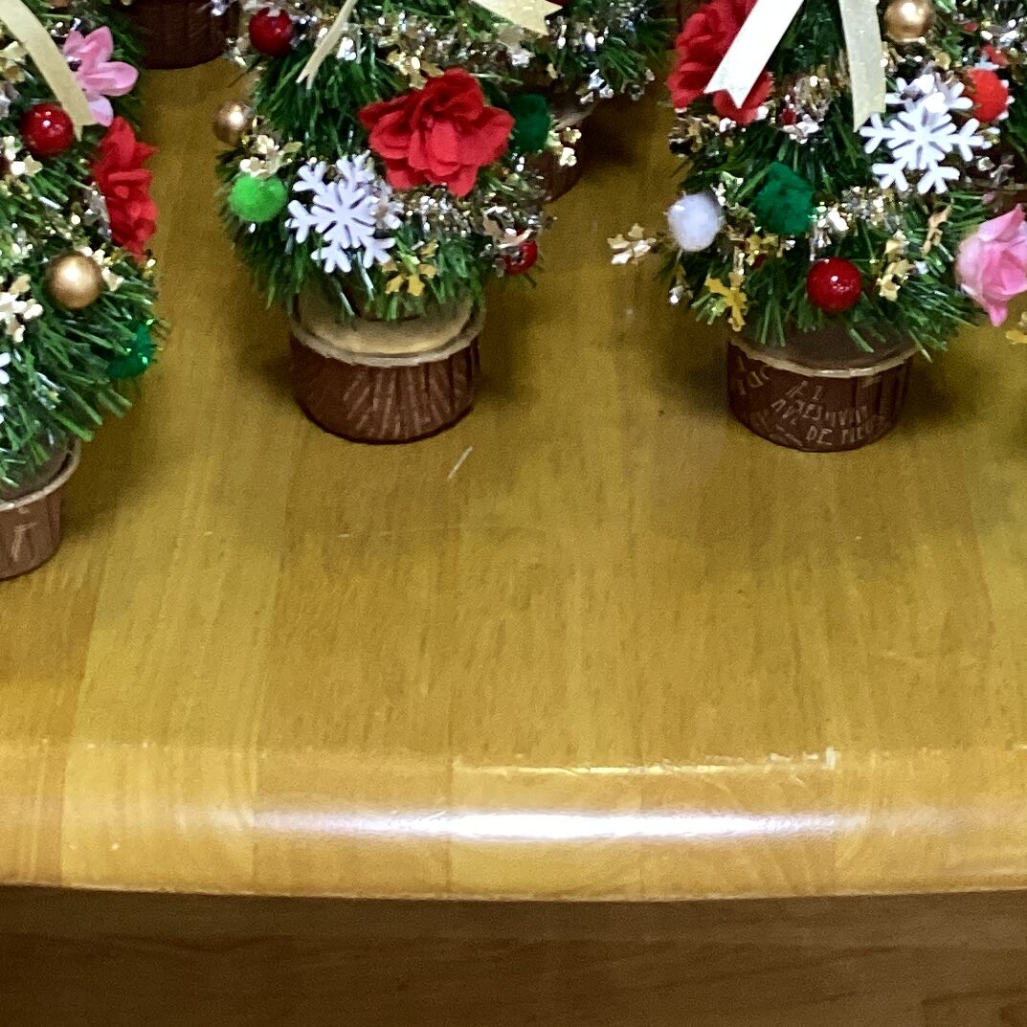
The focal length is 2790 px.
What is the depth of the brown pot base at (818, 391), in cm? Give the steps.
Opposite edges: (726, 385), (906, 395)
True size ~ 5.0 cm
Apparent size = sqrt((906 - 726)**2 + (395 - 385)**2) = 180 px
Depth = focal length * true size / apparent size = 2790 * 5.0 / 180 = 77.5 cm
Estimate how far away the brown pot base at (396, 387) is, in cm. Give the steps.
Opposite edges: (293, 388), (476, 387)
True size ~ 5.1 cm
Apparent size = sqrt((476 - 293)**2 + (388 - 387)**2) = 183 px
Depth = focal length * true size / apparent size = 2790 * 5.1 / 183 = 77.8 cm
